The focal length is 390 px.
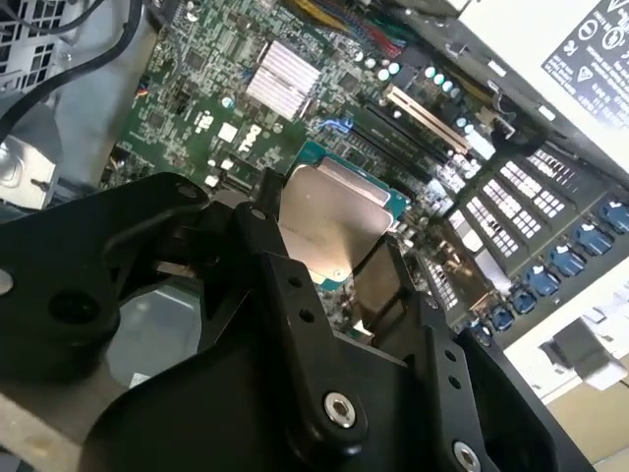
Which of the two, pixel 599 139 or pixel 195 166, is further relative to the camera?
pixel 195 166

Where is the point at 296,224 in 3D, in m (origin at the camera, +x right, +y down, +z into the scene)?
(-0.007, -0.004, 0.146)

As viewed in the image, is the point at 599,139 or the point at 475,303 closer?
the point at 599,139

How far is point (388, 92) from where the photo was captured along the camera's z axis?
12.00 inches

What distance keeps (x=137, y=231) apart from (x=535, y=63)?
0.17 meters

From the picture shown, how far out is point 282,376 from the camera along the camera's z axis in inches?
2.64

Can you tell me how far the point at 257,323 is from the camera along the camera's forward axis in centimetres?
8.2

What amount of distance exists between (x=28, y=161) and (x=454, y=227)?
333 millimetres

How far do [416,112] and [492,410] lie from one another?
0.25 m

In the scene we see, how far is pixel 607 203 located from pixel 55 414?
0.30 meters

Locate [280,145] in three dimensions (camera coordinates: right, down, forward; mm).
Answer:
(-28, -77, 331)

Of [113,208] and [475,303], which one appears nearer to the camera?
[113,208]

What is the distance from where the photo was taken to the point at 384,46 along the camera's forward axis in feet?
0.75

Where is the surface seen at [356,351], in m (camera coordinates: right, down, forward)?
(0.009, 0.026, 0.086)

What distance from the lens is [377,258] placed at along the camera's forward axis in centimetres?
14.6

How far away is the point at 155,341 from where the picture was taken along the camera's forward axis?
1.186ft

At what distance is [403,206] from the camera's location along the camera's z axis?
0.14 meters

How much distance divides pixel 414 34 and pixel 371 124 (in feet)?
0.29

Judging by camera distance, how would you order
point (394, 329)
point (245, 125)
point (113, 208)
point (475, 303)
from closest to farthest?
point (113, 208)
point (394, 329)
point (475, 303)
point (245, 125)

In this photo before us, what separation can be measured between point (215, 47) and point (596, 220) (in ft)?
0.95

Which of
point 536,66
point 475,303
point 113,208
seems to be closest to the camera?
point 113,208

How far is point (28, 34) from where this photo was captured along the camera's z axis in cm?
25.5

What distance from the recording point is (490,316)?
291 millimetres
